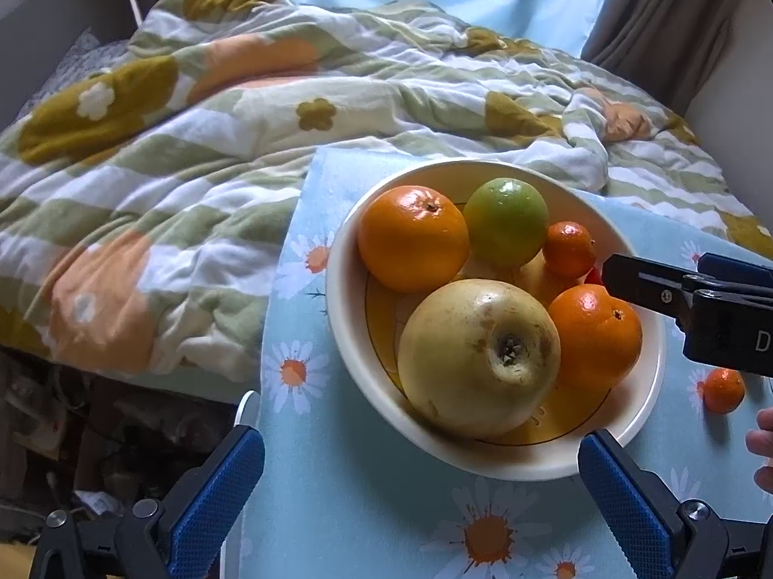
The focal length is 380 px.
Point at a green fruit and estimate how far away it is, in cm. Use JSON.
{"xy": [504, 213], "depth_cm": 19.1}
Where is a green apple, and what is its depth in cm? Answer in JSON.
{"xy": [478, 355], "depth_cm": 13.5}
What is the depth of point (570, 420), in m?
0.189
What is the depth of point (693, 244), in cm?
30.2
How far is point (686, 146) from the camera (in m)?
0.779
